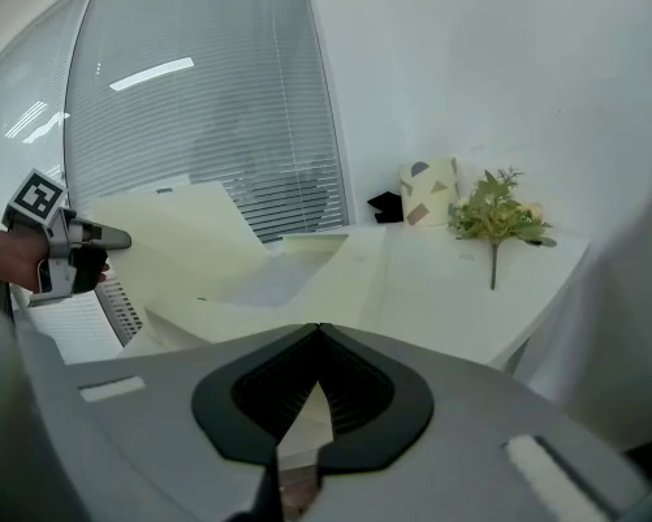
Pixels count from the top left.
Please report the distance between the lens and the spot at pixel (298, 232).
Around 701 millimetres.
Please report the distance between the lens and the spot at pixel (273, 280).
Around 321 millimetres.
Please report the distance between the lens and the spot at pixel (500, 263).
Around 253 millimetres.
Please report the distance between the lens and the spot at pixel (185, 149).
Around 508 millimetres.
